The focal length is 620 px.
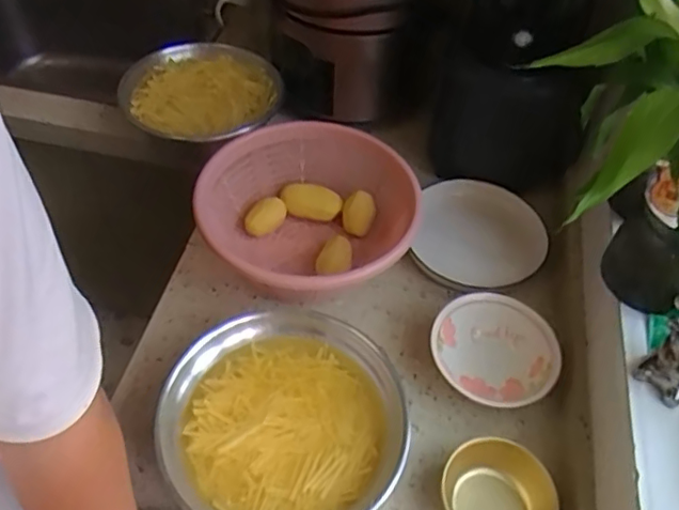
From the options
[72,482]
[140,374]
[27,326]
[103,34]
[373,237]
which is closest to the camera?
[27,326]

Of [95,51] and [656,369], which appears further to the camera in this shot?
[95,51]

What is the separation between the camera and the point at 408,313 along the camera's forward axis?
81.9cm

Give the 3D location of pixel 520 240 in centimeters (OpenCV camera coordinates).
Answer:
(25.6, -2.1, 87.4)

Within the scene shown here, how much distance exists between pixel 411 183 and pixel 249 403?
351 millimetres

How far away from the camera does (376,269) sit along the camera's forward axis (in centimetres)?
71.9

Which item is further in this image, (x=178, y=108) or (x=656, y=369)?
(x=178, y=108)

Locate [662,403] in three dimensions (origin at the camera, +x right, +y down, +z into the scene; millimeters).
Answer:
(309, 142, 594)

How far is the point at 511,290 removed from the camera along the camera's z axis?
0.830 metres

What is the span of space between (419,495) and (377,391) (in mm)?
119

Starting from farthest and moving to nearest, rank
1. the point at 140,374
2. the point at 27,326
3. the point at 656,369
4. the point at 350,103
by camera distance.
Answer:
the point at 350,103 → the point at 140,374 → the point at 656,369 → the point at 27,326

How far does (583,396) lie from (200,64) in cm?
75.5

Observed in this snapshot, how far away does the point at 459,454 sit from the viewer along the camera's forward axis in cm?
68.4

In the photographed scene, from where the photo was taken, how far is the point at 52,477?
0.408 m

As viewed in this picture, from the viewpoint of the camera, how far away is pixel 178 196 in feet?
3.364

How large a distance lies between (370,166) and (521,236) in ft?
0.777

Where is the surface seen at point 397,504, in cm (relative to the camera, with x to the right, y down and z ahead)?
(6.2, 26.7, 66.5)

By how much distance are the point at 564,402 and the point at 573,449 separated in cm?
6.1

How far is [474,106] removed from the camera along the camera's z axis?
95.5 cm

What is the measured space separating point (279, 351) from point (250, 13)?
23.75 inches

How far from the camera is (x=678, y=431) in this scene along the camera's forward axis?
1.907 feet

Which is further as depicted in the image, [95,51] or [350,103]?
[95,51]

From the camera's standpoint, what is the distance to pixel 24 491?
0.422 meters
